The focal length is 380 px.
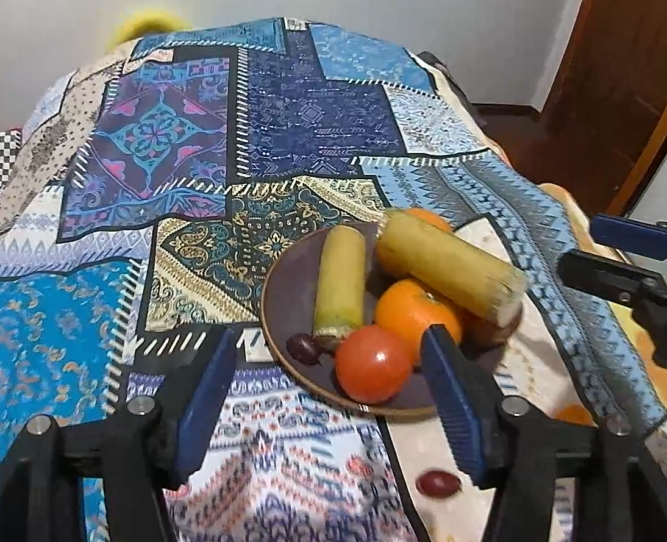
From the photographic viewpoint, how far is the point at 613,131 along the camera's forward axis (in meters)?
1.48

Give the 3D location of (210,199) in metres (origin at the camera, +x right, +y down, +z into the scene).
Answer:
(-0.124, -0.071, 0.360)

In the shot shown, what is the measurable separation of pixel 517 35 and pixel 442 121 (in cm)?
165.0

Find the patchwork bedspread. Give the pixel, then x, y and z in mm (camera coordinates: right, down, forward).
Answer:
(183, 135), at (-174, -154, 389)

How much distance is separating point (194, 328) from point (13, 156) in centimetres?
64.4

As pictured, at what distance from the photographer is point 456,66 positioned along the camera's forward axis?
5.178 ft

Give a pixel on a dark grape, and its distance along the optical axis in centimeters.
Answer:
[302,347], 24.3 centimeters

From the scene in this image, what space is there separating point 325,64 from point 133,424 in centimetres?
55.7

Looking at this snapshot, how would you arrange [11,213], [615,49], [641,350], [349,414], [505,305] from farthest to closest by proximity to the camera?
[615,49], [11,213], [641,350], [349,414], [505,305]

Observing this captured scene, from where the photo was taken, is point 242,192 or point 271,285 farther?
point 242,192

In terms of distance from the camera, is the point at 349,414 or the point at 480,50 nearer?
the point at 349,414

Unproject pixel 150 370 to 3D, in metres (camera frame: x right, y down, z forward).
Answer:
(-0.127, 0.072, 0.234)

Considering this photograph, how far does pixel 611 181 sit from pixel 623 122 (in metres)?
0.33

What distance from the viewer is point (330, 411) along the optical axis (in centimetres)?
23.2

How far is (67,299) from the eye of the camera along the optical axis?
267 mm

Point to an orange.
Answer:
[411,312]

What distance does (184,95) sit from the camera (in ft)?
1.39

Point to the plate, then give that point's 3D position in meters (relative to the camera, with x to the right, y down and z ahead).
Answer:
(286, 300), at (-0.035, 0.023, 0.280)

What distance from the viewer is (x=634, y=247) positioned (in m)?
0.16

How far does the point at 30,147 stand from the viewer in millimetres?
424

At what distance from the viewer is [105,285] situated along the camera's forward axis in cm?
27.3
